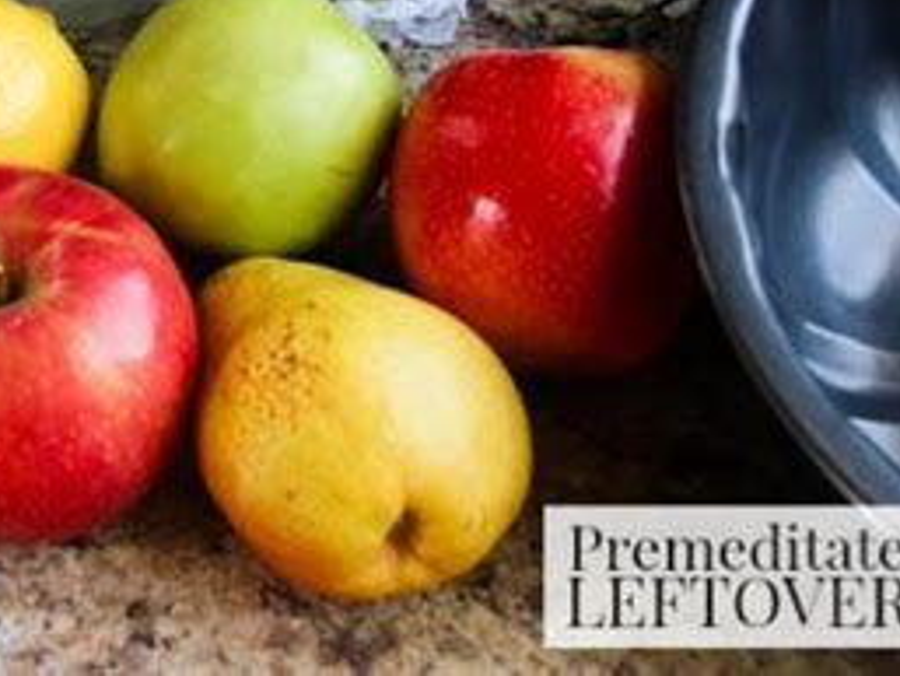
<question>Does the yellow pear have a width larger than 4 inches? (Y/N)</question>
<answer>N</answer>
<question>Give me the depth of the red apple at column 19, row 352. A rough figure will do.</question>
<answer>32 inches</answer>
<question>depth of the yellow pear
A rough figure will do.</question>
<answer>31 inches</answer>
